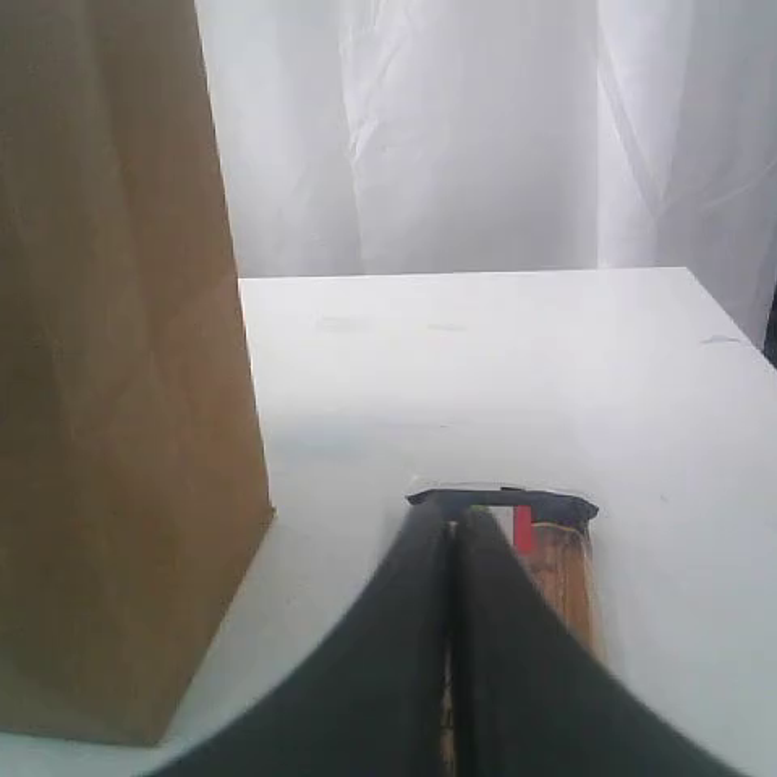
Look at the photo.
1. Measure how far the bag at (102,502) is from the gripper's fingertips. No need to be exact.
0.17 m away.
